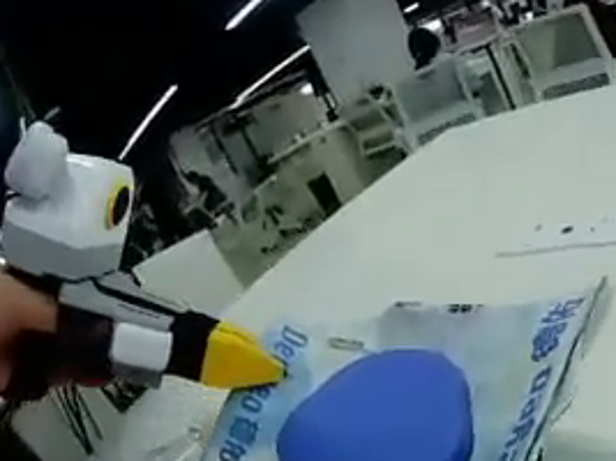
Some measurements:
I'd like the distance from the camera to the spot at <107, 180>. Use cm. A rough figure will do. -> 26 cm
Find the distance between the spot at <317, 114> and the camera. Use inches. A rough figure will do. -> 235 in
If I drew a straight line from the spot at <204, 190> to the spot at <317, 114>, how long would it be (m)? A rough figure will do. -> 1.62 m
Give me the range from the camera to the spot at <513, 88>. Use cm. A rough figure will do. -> 326 cm
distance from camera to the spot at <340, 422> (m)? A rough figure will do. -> 0.20 m
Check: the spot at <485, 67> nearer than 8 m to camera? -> yes
